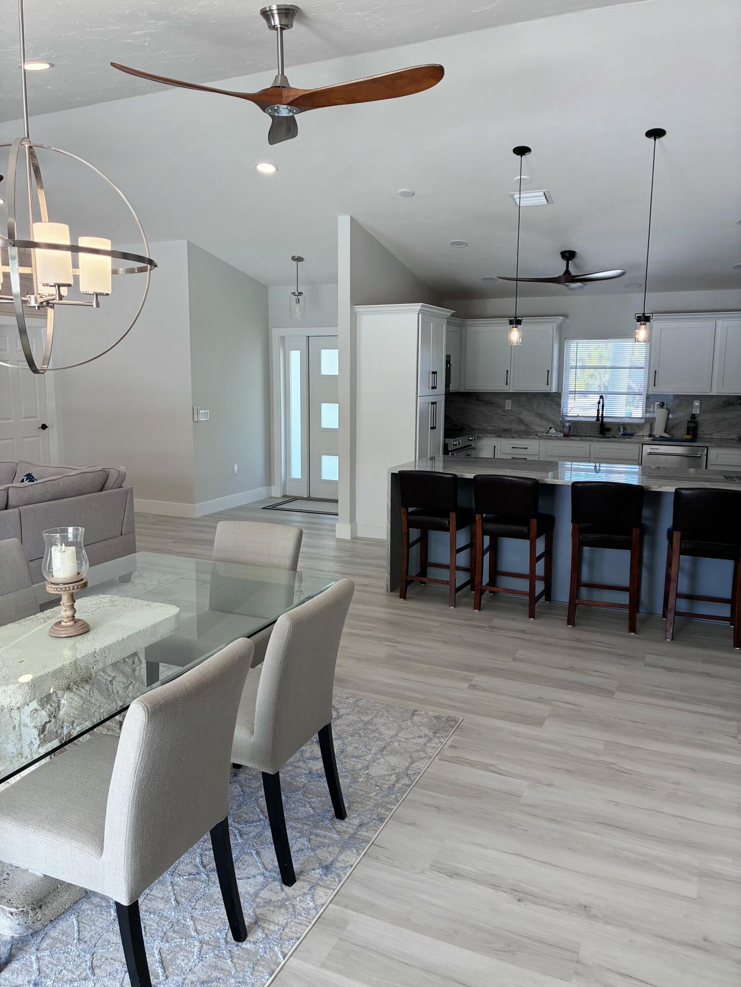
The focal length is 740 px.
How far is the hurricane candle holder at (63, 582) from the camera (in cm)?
236.5
